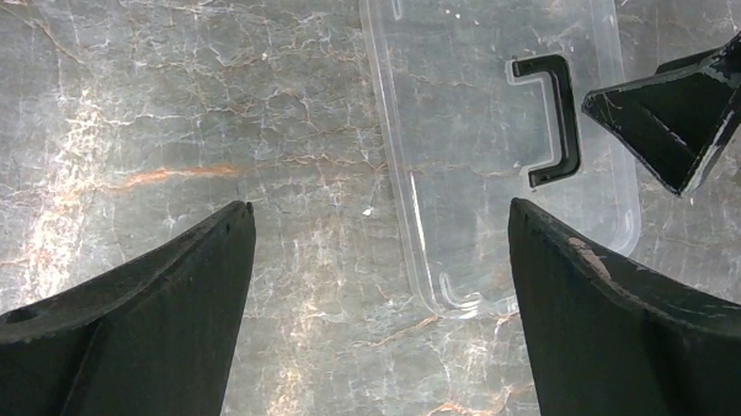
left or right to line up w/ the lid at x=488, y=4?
right

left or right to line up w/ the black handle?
right

